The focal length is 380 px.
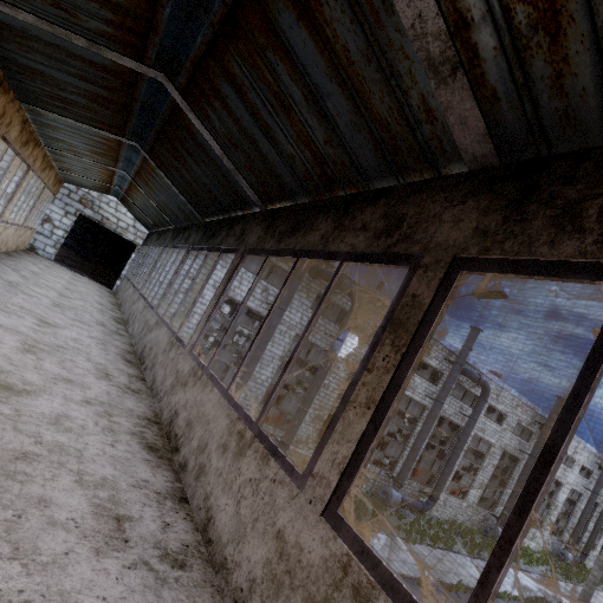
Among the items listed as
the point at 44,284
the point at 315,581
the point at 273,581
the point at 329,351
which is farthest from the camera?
the point at 329,351

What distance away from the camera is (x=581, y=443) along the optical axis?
3683cm

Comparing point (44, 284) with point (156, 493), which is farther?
point (44, 284)

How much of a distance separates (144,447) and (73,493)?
1.15 m

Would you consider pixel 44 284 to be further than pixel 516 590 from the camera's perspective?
No

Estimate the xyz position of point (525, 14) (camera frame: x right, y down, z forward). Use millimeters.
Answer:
(884, -1131, 1611)

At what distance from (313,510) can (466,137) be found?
217cm

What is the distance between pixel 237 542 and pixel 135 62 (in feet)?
15.0

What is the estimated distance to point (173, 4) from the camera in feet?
10.0

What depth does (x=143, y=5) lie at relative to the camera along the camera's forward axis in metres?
3.14

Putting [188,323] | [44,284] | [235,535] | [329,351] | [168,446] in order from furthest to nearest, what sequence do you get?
[329,351] → [188,323] → [44,284] → [168,446] → [235,535]

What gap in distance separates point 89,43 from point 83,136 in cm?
415

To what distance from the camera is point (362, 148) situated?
2845 mm

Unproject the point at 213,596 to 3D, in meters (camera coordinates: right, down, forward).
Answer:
(-0.52, 1.73, 2.09)

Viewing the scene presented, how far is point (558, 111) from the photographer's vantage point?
1776 mm

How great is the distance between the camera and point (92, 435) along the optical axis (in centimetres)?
316

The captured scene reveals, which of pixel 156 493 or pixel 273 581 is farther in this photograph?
pixel 156 493

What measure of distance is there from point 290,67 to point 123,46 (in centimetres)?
216

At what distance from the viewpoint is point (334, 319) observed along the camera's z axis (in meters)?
40.2

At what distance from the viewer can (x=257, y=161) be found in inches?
164

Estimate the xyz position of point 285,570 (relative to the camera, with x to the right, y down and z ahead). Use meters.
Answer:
(-0.09, 1.40, 1.88)

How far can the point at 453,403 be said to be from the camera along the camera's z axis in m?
27.1

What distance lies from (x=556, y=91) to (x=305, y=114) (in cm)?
176
